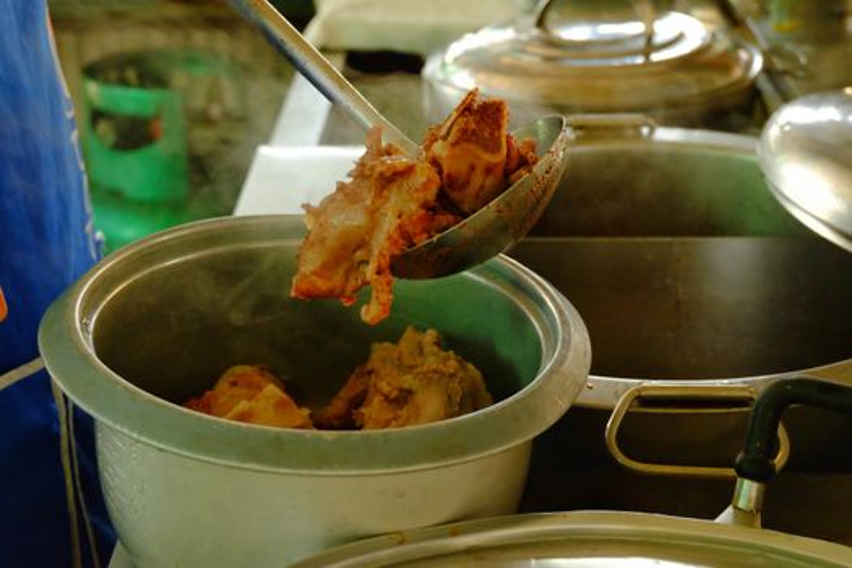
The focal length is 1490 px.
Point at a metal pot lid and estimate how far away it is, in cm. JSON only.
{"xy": [599, 62], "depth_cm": 134.7}
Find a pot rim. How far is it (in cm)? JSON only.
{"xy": [312, 445], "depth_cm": 70.5}
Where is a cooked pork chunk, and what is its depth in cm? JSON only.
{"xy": [408, 387], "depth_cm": 84.9}
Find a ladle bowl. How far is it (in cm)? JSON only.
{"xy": [495, 213], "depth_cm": 80.8}
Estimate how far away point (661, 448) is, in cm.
87.7
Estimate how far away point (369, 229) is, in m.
0.822
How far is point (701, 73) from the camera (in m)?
1.366
